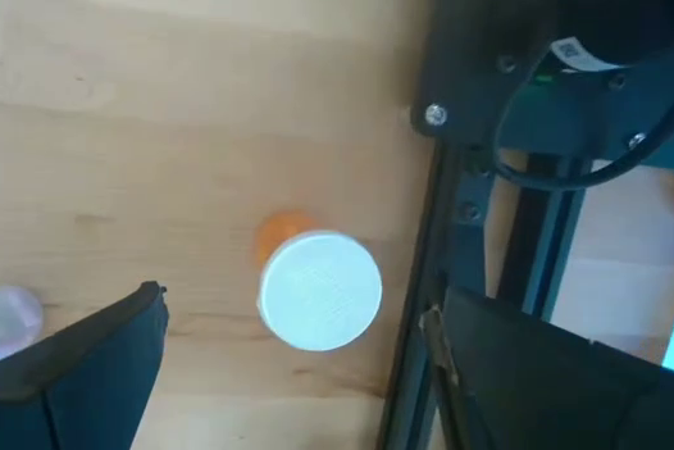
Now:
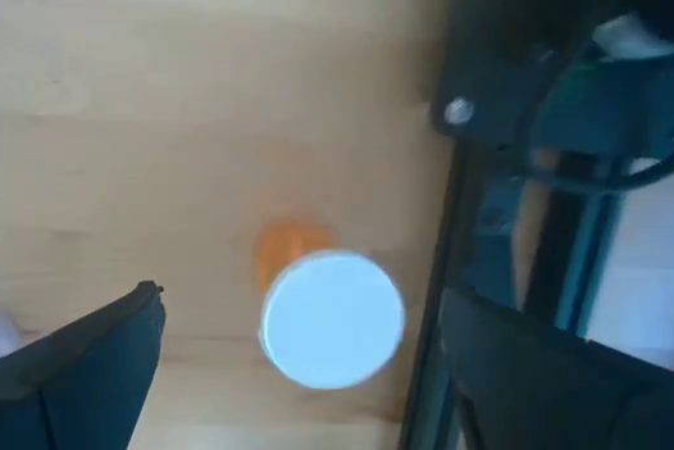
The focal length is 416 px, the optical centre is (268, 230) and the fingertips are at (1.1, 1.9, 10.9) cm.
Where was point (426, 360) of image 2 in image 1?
[407, 340]
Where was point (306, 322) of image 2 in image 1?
[298, 292]
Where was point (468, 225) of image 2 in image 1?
[444, 216]
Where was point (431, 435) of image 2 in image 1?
[410, 410]
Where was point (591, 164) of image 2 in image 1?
[554, 165]
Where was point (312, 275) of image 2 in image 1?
[304, 253]
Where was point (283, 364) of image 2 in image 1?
[278, 328]
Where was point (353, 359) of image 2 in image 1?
[337, 326]
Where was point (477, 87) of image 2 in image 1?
[450, 93]
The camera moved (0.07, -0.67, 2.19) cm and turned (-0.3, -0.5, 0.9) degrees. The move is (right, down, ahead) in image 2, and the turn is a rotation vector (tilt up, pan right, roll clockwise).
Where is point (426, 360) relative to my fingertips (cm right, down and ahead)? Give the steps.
Match in image 1: (407, 340)
Lens distortion: small
With the camera's turn undone = (407, 340) rotated by (0.3, 0.5, -0.9) degrees = (413, 336)
Disparity in y = 336 − 360 = -24 px
Pixels from centre = 336 − 230 = 106 px
Depth = (focal length × move down − pixels from centre × move ahead) ÷ disparity = (416 × (-0.67) − 106 × 2.19) ÷ (-24) = (-278.72 − 232.14) ÷ (-24) = -510.86 ÷ (-24) = 21.3 cm
Right of the camera = (x − centre x) × depth ÷ focal length = (426 − 268) × 21.3 ÷ 416 = 8.1 cm
Down from the camera = (y − centre y) × depth ÷ focal length = (360 − 230) × 21.3 ÷ 416 = 6.7 cm
Offset = (right, down, depth) − fingertips = (8.1, 6.7, 21.3) − (1.1, 1.9, 10.9) = (7.0, 4.8, 10.4) cm
Between the fingers? no
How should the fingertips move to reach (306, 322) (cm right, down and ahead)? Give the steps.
Match in image 1: (298, 292)
Lens distortion: small
With the camera's turn undone = (298, 292) rotated by (0.3, 0.5, -0.9) degrees = (303, 289)
Disparity in y = 289 − 322 = -33 px
Pixels from centre = 289 − 230 = 59 px
Depth = (focal length × move down − pixels from centre × move ahead) ÷ disparity = (416 × (-0.67) − 59 × 2.19) ÷ (-33) = (-278.72 − 129.21) ÷ (-33) = -407.93 ÷ (-33) = 12.4 cm
Right of the camera = (x − centre x) × depth ÷ focal length = (306 − 268) × 12.4 ÷ 416 = 1.1 cm
Down from the camera = (y − centre y) × depth ÷ focal length = (322 − 230) × 12.4 ÷ 416 = 2.7 cm
Offset = (right, down, depth) − fingertips = (1.1, 2.7, 12.4) − (1.1, 1.9, 10.9) = (0.0, 0.8, 1.5) cm
Between the fingers? maybe
